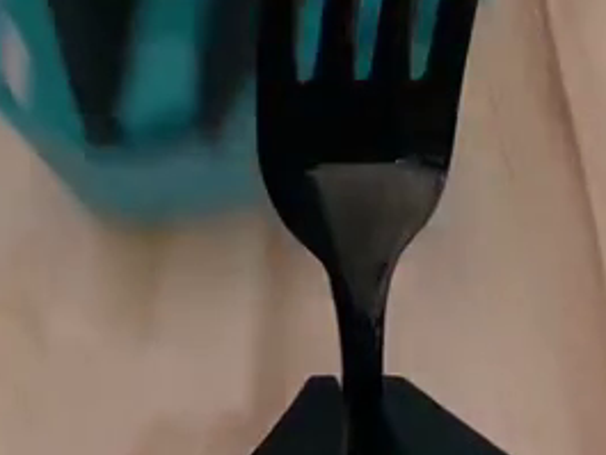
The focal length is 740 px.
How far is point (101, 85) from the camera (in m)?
0.164
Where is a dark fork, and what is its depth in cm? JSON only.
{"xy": [357, 133], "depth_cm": 10.1}
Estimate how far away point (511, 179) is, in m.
0.326
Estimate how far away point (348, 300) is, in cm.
10.4
